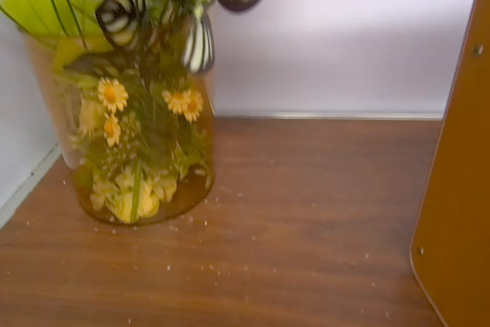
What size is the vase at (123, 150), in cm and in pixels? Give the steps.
Actual size ≈ 14.8 cm
Edge pixels: (117, 50), (128, 224)
Size in the image = √((128 − 117)² + (224 − 50)²) = 174 px
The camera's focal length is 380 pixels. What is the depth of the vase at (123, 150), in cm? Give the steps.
Distance from the camera = focal length × actual size ÷ size in the image = 380 × 14.8 ÷ 174 = 32.3 cm
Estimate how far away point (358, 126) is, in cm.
46.5
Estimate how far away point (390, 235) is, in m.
0.315
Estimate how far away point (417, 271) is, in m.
0.276
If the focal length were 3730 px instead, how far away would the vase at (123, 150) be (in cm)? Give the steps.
Distance from the camera = focal length × actual size ÷ size in the image = 3730 × 14.8 ÷ 174 = 317.3 cm
